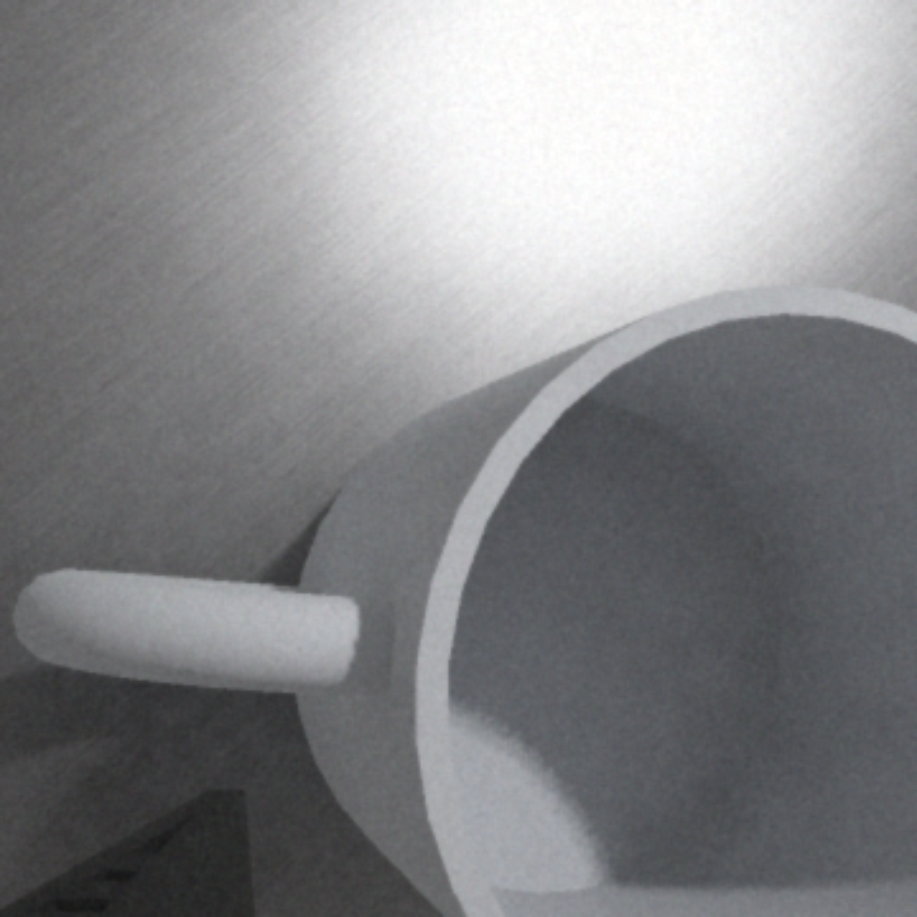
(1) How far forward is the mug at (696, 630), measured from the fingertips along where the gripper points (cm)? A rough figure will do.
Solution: around 11 centimetres
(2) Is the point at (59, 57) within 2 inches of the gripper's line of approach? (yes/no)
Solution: no
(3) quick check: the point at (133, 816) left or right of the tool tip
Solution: left
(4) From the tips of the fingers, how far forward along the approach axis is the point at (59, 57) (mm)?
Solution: around 107 millimetres
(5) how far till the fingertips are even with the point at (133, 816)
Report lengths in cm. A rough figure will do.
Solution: around 8 centimetres
